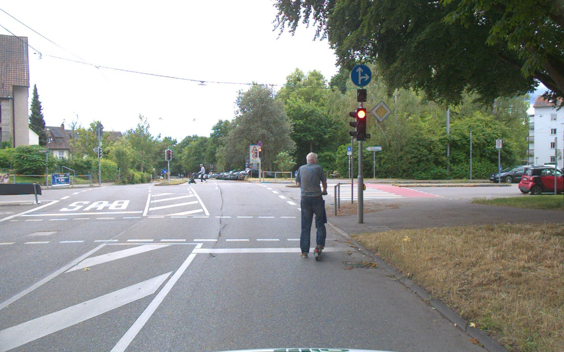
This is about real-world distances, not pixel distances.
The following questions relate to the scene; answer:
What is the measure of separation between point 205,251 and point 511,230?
19.3 ft

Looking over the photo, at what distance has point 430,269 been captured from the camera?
6543mm

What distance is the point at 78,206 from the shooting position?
1921cm

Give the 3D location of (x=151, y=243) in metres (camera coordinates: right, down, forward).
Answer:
(-2.84, 1.41, 9.99)

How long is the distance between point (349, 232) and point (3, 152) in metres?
36.6

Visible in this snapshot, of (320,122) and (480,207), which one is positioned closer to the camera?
(480,207)

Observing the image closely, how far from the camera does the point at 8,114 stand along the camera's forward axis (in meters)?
42.8

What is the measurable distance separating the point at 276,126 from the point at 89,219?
128 ft

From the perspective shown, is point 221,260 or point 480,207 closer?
point 221,260

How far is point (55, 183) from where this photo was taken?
34.5 m

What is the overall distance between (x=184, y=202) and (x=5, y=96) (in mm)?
31438

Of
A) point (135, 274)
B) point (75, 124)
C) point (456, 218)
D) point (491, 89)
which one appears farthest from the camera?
point (75, 124)

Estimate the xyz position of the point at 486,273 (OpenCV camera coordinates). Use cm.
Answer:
(242, 117, 577)

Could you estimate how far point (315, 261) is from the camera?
26.9 ft

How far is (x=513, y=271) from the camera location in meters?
5.60

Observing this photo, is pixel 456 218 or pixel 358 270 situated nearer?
pixel 358 270

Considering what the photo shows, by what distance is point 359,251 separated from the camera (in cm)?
918

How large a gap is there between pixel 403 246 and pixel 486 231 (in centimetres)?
216

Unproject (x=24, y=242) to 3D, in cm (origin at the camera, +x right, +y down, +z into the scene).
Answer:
(-570, 143, 1030)

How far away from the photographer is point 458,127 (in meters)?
44.8

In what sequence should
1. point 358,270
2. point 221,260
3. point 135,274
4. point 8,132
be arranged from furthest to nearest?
point 8,132, point 221,260, point 358,270, point 135,274

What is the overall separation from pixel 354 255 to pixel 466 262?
263cm

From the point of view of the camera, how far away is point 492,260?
255 inches
